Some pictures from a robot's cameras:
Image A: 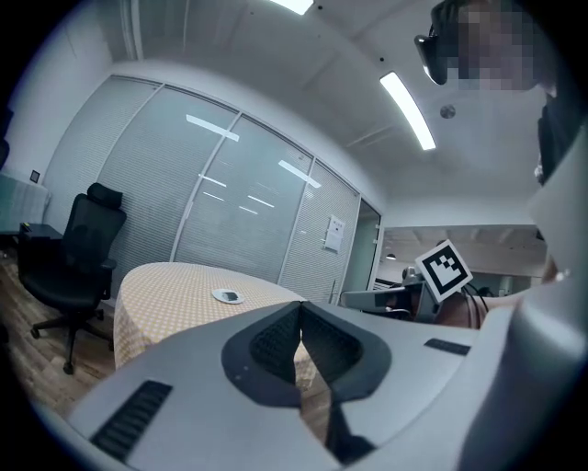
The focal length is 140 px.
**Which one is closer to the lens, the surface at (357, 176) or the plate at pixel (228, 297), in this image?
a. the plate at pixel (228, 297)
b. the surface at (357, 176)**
a

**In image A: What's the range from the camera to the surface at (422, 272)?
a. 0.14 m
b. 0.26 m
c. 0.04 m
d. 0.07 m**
a

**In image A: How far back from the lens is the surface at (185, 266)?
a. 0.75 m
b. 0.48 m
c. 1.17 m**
a

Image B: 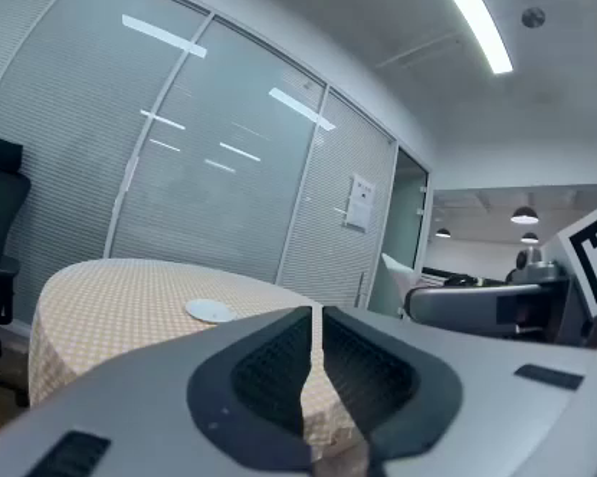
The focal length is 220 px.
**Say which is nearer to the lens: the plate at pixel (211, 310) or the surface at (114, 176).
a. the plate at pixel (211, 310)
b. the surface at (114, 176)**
a

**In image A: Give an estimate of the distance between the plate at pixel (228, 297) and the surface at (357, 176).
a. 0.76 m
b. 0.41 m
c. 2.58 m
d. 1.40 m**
c

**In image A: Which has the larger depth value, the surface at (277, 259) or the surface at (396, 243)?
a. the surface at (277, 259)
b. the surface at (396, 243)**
b

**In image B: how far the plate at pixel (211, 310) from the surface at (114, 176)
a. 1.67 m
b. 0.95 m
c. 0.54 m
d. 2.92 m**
b

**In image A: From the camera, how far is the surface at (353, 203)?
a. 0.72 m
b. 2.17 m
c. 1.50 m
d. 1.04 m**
b

